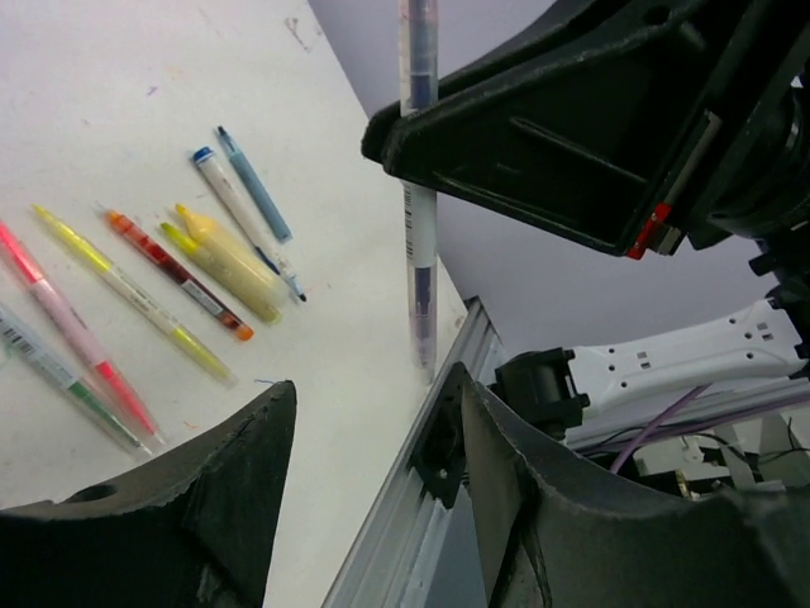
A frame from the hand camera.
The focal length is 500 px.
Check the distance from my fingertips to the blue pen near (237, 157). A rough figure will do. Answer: Around 32 cm, I'd say.
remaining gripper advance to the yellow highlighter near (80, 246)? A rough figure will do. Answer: Approx. 12 cm.
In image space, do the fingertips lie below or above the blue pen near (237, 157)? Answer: The fingertips appear below the blue pen near (237, 157) in the picture.
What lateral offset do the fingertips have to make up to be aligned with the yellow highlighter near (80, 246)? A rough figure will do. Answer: Just about 17 cm left.
